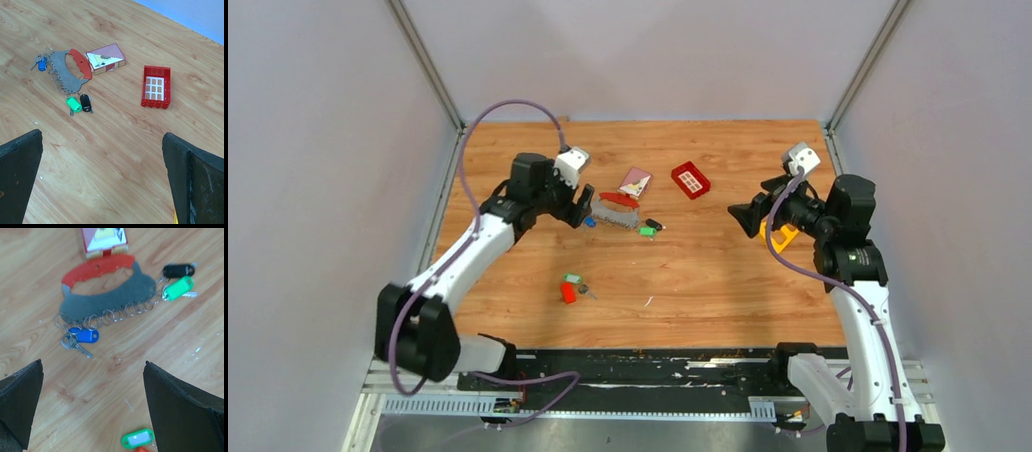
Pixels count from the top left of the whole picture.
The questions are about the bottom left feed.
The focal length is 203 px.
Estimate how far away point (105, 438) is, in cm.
29.7
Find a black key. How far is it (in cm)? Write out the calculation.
Location: (178, 271)
Endpoints: (162, 273), (194, 267)
Size in pixels = √((194 - 162)² + (273 - 267)²) = 33 px
True size ≈ 5.0 cm
Depth = focal length × true size / size in pixels = 203 × 5.0 / 33 = 30.8 cm
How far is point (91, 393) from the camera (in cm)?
30.2
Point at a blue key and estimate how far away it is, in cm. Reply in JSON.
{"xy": [84, 336], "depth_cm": 30.6}
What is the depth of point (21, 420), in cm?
10.2
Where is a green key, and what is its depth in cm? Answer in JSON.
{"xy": [178, 288], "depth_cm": 30.1}
